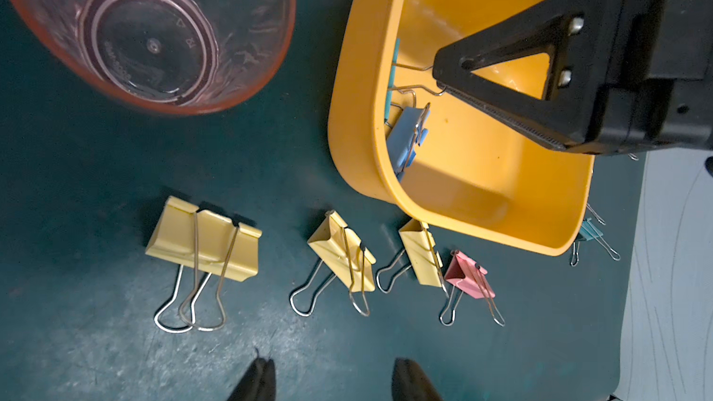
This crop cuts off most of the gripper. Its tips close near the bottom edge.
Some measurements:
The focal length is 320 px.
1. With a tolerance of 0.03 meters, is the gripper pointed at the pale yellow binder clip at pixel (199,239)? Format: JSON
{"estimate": false}
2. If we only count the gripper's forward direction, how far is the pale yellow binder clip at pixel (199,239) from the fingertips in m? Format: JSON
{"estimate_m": 0.066}
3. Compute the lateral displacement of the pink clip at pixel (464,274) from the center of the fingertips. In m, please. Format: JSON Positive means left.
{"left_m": -0.112}
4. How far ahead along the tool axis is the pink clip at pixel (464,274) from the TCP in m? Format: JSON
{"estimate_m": 0.155}
